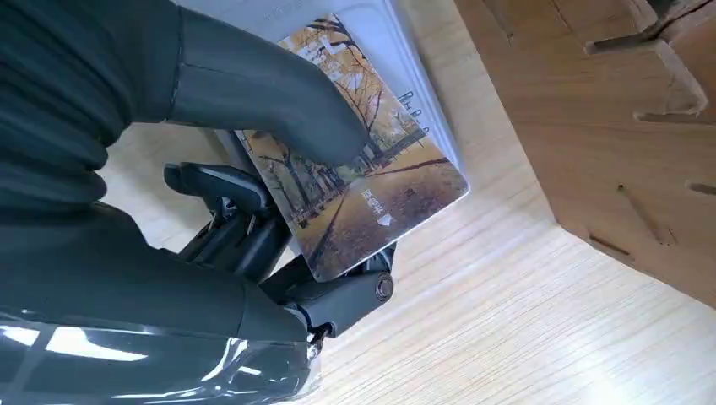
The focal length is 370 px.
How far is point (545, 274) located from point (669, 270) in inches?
3.05

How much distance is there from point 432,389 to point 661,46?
20.7 cm

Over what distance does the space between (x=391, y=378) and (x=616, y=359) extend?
0.518ft

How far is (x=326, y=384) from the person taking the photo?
0.710 feet

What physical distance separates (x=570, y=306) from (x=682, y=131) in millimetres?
152

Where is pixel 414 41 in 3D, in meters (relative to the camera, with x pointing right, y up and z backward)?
(0.028, 0.082, -0.182)

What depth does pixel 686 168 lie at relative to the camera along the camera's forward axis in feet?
0.366

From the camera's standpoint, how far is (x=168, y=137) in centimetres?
18.5

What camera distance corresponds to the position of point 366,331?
211 mm

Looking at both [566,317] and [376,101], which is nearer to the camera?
[376,101]

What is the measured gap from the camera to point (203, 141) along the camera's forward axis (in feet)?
0.617

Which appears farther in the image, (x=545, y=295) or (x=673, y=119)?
(x=545, y=295)

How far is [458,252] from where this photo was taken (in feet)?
0.674

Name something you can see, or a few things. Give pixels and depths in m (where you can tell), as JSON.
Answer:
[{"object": "reader", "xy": [397, 58], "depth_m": 0.178}, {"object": "card", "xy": [363, 186]}]

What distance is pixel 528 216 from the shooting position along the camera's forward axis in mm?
207

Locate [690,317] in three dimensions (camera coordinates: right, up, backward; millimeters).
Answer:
(222, -75, -243)

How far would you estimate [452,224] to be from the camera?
0.200m
